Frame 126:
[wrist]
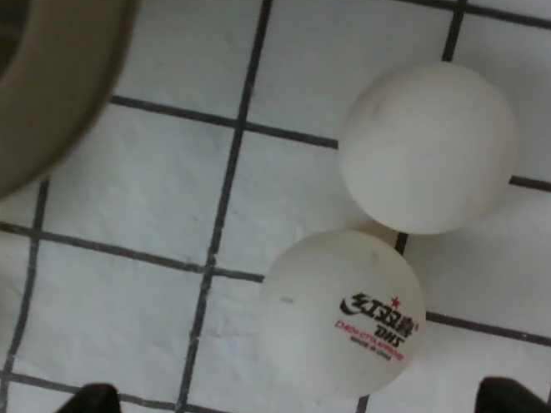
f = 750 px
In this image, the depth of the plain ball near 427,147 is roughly 16.1 cm.
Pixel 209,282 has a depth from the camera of 20.2 cm.
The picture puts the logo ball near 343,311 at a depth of 16.2 cm.
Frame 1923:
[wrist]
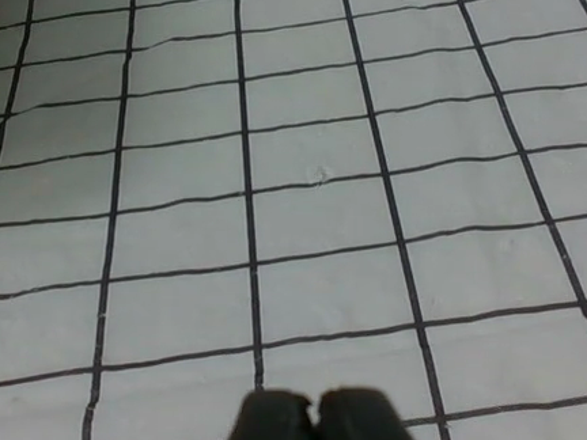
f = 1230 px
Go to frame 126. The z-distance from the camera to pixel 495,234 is 19.7 cm.
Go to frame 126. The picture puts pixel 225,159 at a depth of 19.9 cm.
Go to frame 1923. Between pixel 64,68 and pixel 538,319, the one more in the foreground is pixel 538,319.
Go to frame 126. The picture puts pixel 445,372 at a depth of 20.0 cm.
